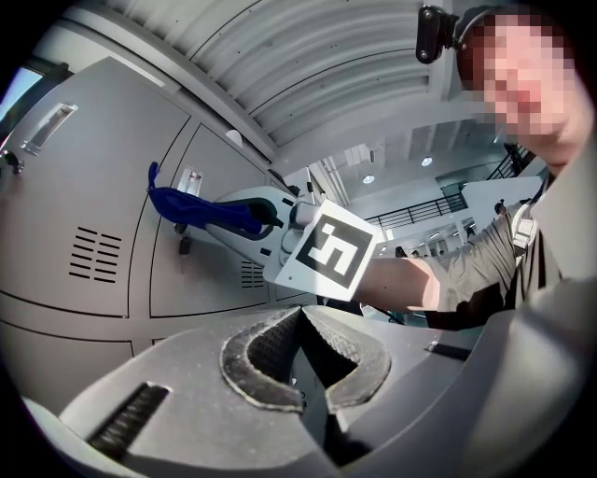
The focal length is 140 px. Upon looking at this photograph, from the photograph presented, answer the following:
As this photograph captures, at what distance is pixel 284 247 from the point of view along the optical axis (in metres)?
0.145

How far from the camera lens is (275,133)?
1.279 meters

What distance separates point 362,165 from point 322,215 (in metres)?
5.827

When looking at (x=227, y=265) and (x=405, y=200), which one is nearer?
(x=227, y=265)

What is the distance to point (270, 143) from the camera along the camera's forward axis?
1310 millimetres

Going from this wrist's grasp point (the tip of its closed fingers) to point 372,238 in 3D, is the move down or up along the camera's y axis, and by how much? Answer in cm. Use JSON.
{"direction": "up", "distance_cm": 5.3}

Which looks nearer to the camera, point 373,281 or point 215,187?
point 373,281

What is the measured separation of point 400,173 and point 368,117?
5.944 meters

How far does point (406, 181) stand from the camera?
16.928 ft

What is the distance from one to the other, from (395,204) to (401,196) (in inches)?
19.82

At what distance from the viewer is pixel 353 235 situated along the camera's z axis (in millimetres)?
116

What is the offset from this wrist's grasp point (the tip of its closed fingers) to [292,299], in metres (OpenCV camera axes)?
(-0.029, 0.147, 0.325)

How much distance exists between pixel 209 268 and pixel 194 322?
9.6cm

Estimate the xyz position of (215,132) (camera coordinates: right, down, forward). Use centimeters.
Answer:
(-22.2, -28.2, 29.2)

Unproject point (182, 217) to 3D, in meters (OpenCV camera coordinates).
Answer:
(-0.144, -0.024, 0.144)

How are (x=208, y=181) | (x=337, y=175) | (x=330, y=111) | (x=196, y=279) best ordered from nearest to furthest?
(x=196, y=279) → (x=208, y=181) → (x=330, y=111) → (x=337, y=175)

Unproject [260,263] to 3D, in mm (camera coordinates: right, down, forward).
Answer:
(-43, 29, 153)

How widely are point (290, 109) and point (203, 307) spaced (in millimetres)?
1579

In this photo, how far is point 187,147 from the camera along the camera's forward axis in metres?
0.217

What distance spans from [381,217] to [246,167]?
6.702m

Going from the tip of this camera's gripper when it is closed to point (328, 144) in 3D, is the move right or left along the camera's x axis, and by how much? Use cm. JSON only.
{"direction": "right", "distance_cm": 28.4}

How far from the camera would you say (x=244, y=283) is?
290 millimetres

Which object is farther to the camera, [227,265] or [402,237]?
[402,237]

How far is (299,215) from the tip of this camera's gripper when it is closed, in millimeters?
79

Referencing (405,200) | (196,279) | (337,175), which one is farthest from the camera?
(405,200)

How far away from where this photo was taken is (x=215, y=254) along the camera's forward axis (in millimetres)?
245

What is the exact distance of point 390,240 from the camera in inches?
219.36
